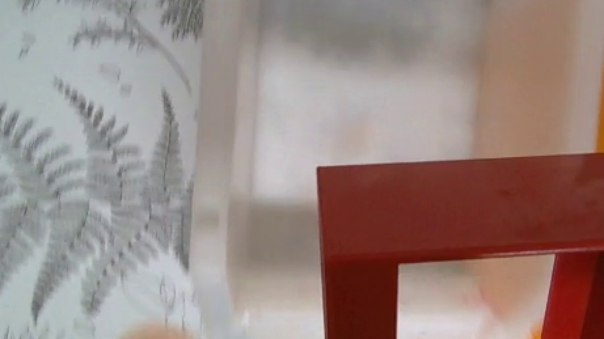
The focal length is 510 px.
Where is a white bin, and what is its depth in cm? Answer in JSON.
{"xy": [397, 18], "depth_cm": 22.4}
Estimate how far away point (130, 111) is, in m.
0.21
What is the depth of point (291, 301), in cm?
22.9
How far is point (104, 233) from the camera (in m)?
0.22
